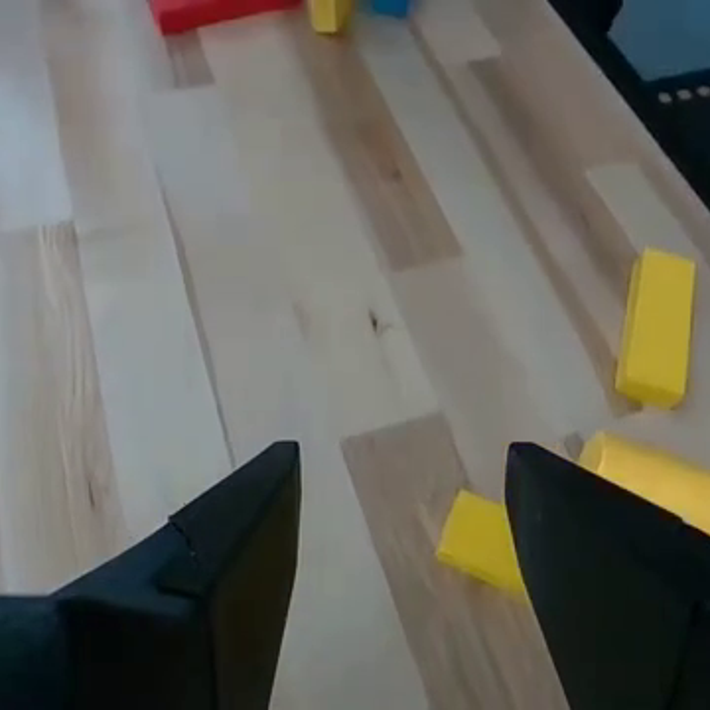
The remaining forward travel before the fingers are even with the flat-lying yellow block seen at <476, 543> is 3.8 inches.
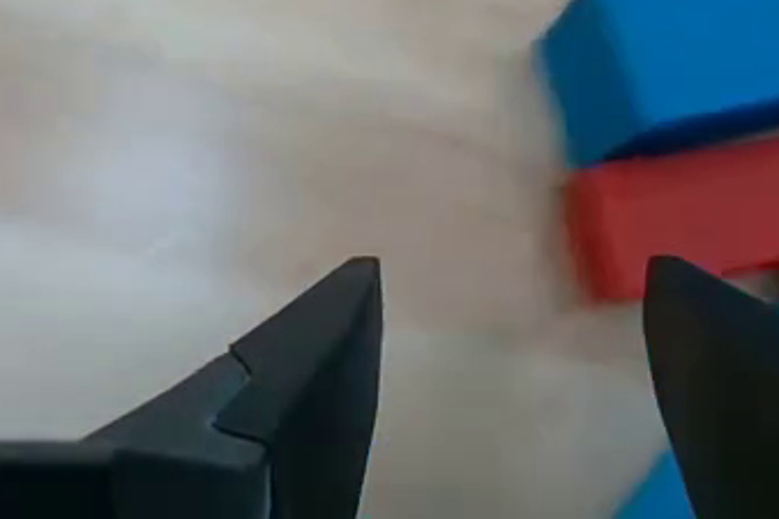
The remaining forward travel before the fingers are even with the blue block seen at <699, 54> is 1.3 inches.
